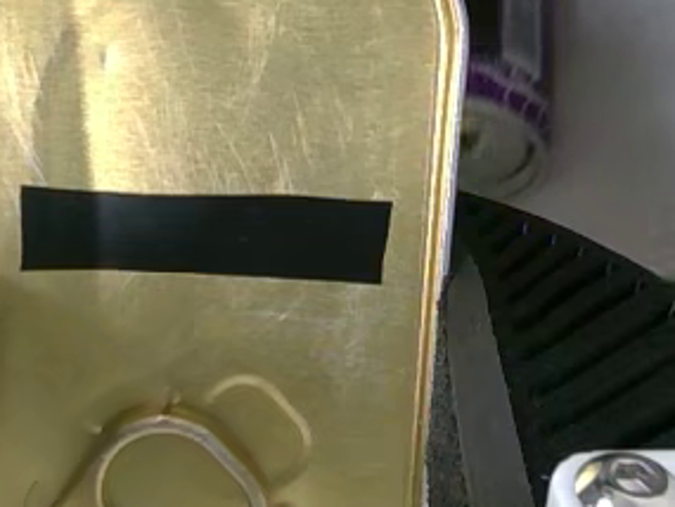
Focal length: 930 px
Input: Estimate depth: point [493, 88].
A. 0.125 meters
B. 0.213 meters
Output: B
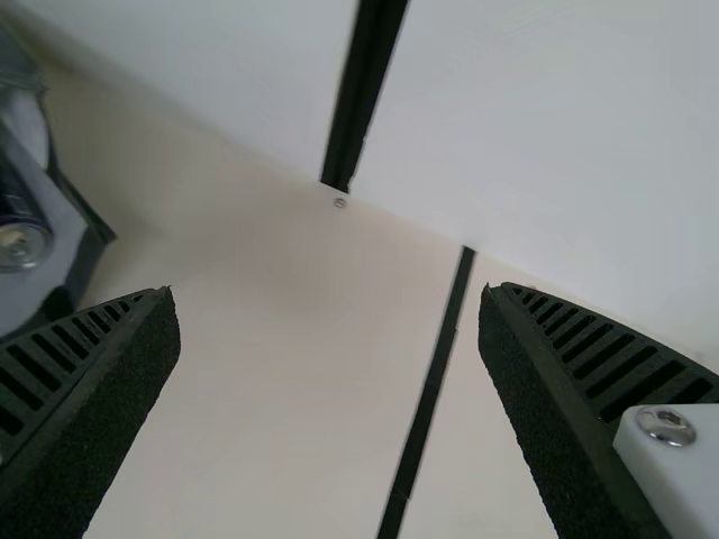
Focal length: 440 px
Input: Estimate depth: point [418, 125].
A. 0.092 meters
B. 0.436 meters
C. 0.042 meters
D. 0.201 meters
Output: B
